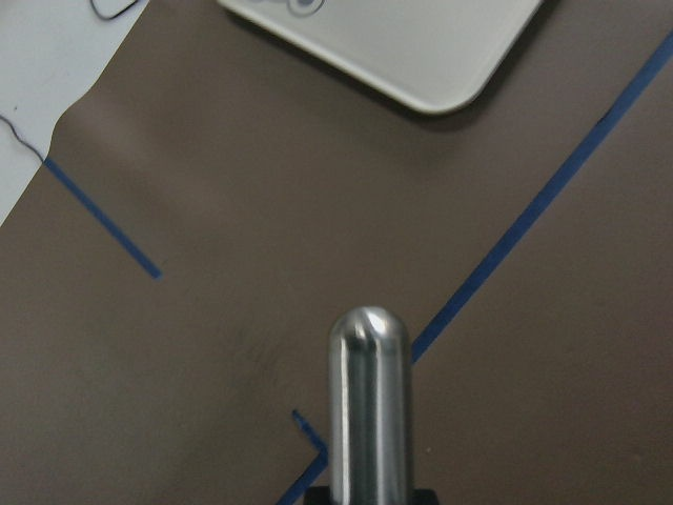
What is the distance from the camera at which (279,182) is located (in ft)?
1.283

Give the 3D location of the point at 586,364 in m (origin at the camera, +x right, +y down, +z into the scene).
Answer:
(0.153, 0.067, 0.300)

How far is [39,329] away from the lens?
1.534 ft

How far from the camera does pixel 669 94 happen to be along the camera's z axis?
30.1 centimetres

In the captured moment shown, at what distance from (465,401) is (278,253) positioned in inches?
6.89

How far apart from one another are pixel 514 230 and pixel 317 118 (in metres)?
0.174

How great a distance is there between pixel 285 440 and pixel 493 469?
14.8cm

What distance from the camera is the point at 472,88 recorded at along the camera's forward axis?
1.103ft

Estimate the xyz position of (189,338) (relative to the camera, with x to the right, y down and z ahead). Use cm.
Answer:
(-12.2, 6.9, 40.5)

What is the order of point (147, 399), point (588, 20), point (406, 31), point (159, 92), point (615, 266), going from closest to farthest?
point (615, 266) < point (588, 20) < point (406, 31) < point (147, 399) < point (159, 92)

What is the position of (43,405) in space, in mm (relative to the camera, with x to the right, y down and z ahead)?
(-274, 140, 455)

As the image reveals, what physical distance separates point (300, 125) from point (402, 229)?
121mm

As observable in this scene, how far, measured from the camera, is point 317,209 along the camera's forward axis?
1.235 ft

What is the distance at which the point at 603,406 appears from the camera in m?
0.294

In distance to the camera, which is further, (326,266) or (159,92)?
(159,92)

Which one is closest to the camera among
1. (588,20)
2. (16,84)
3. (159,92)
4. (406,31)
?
(588,20)

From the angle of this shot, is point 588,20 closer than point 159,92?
Yes

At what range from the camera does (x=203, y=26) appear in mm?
438

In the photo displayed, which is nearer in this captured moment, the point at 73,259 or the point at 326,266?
the point at 326,266

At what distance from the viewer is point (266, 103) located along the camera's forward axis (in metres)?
0.405

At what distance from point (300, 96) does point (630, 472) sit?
13.51 inches

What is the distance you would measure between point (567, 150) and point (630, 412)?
16.6 centimetres

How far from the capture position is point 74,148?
47.9 cm
